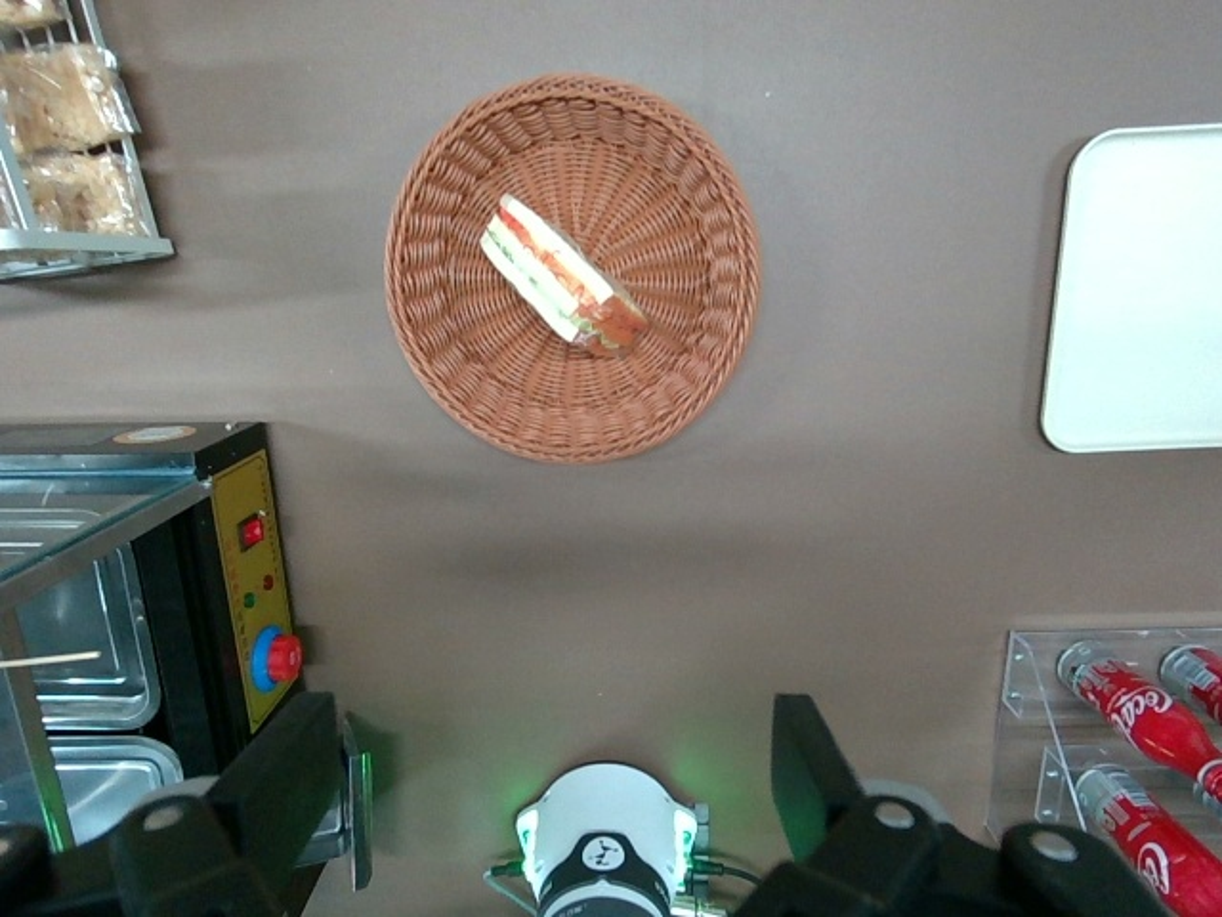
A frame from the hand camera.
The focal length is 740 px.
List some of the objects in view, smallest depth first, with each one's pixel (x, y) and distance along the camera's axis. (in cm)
- gray metal rack: [27, 249]; 48.6 cm
- wrapped sandwich: [587, 308]; 52.0 cm
- bagged bread: [63, 98]; 56.4 cm
- bagged bread: [69, 191]; 57.2 cm
- red soda bottle: [1179, 868]; 57.3 cm
- black toaster oven: [147, 635]; 58.8 cm
- brown wicker basket: [642, 188]; 59.7 cm
- metal baking tray: [100, 608]; 60.1 cm
- red soda bottle: [1142, 711]; 61.6 cm
- metal baking tray: [102, 778]; 63.3 cm
- white tray: [1135, 360]; 63.7 cm
- clear plastic bin: [1047, 736]; 74.0 cm

